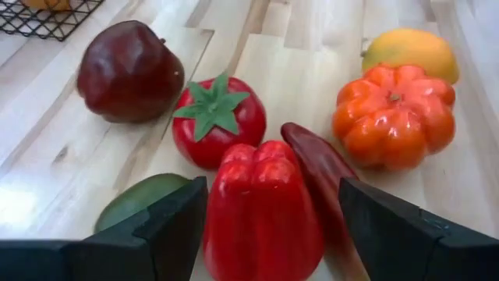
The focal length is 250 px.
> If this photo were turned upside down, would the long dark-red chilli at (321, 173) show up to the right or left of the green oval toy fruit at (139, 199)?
Left.
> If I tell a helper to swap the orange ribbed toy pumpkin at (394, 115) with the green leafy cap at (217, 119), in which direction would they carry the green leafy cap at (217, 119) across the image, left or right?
Right.
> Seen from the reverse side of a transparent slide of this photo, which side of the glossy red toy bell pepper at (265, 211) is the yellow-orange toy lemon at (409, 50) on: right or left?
Left.
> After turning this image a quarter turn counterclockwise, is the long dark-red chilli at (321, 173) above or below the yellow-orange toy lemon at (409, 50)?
Below.
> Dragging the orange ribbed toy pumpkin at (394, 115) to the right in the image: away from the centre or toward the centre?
Away from the centre.
